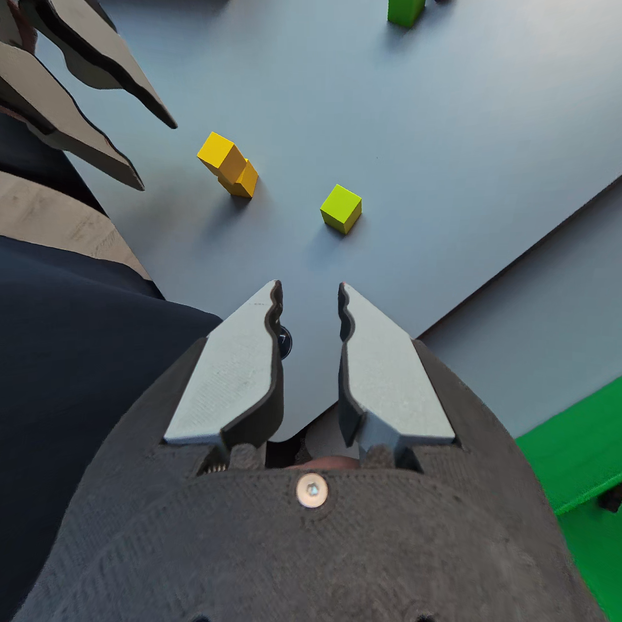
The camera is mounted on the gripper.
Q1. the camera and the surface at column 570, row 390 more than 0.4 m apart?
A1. no

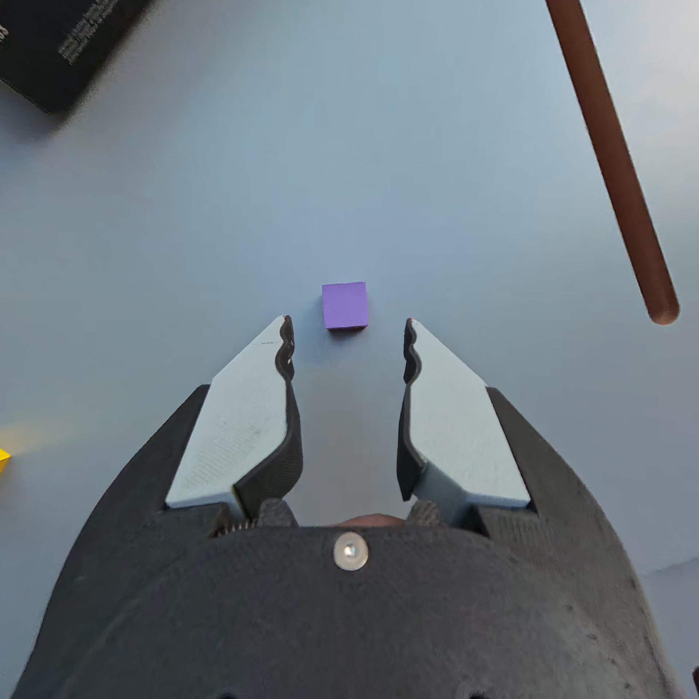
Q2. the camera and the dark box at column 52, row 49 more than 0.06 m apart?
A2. yes

